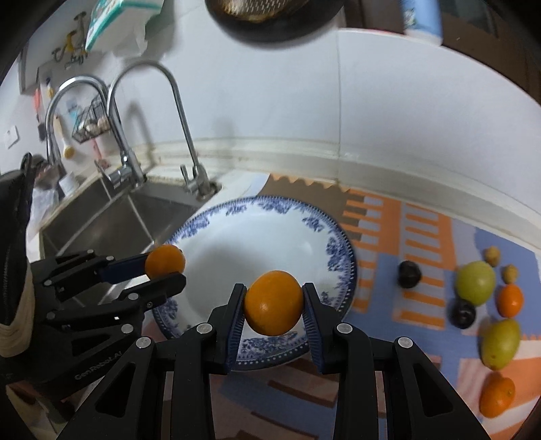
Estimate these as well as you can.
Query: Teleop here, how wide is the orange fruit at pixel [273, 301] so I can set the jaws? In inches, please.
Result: ~1.3 in
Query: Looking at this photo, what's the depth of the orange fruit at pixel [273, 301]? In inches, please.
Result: ~3.8 in
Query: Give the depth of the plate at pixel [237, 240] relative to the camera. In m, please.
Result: ~0.240 m
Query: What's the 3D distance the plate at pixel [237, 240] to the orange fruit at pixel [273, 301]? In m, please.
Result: ~0.150 m
